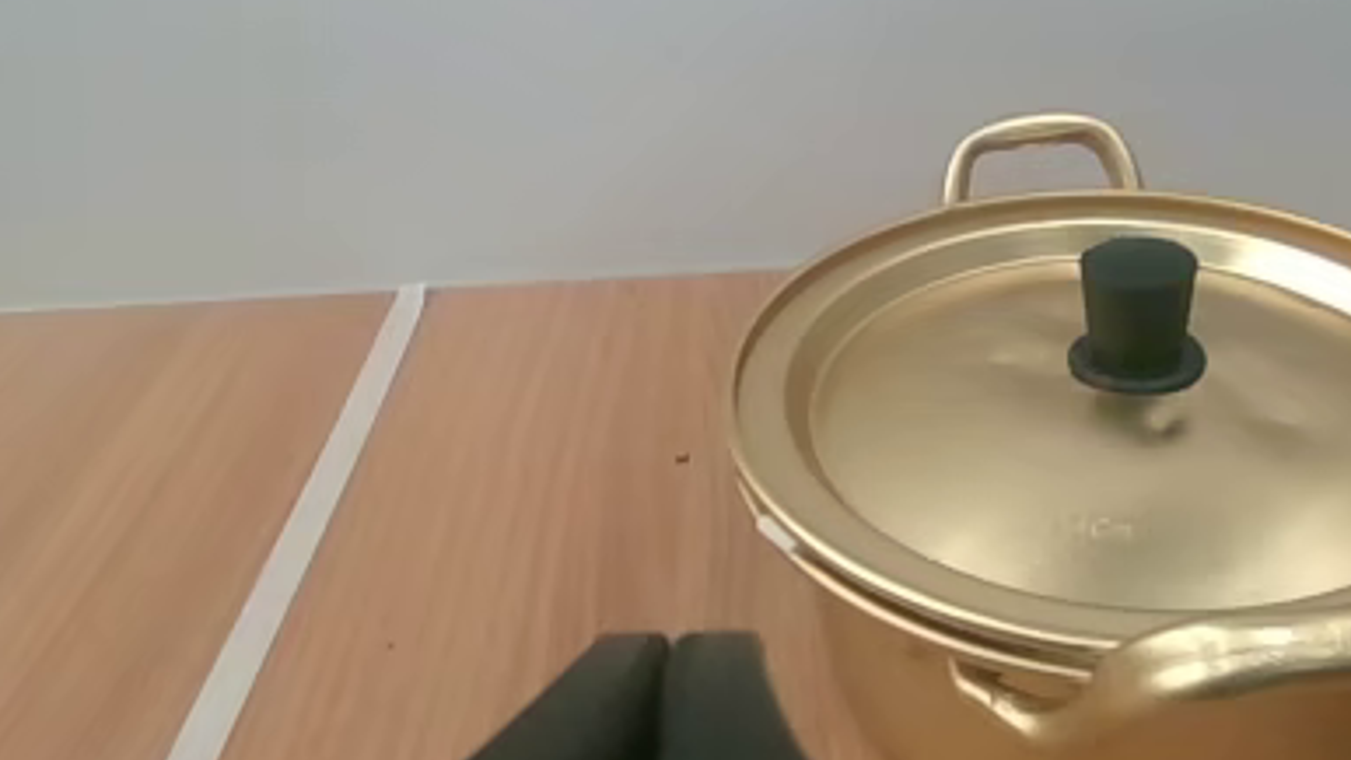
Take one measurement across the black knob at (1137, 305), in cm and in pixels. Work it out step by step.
True span ≈ 3.2 cm
Edge pixels: (1137, 236), (1137, 394)
Span in the image = 394 - 236 = 158 px
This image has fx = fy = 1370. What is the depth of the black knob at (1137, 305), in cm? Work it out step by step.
Distance = focal length · true span / span in the image = 1370 · 3.2 / 158 = 27.7 cm
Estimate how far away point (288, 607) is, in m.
0.349
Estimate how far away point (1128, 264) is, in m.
0.270
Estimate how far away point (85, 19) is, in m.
0.440
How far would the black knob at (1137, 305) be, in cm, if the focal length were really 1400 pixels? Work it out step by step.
Distance = focal length · true span / span in the image = 1400 · 3.2 / 158 = 28.4 cm
